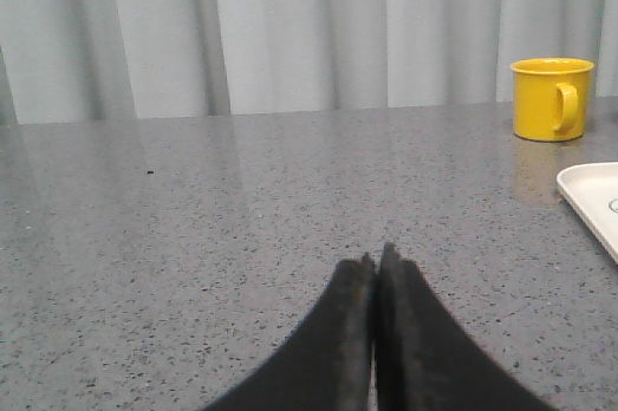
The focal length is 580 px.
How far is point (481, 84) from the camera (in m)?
0.72
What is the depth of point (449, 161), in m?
0.51
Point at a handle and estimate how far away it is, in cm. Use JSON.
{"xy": [568, 95], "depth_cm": 50.8}
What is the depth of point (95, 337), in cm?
29.0
